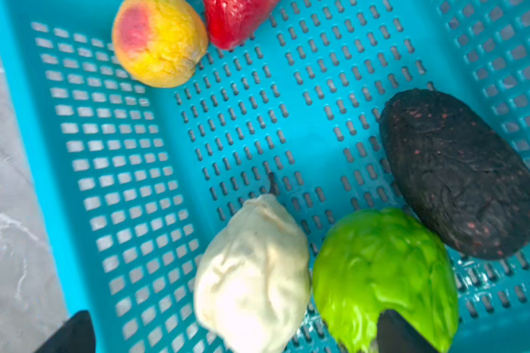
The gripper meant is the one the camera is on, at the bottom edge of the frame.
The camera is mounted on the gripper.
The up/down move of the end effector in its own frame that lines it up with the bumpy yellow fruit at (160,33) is 5.4 cm up.
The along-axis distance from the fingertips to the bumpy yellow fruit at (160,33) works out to 15.4 cm.
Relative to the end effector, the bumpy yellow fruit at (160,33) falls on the left.
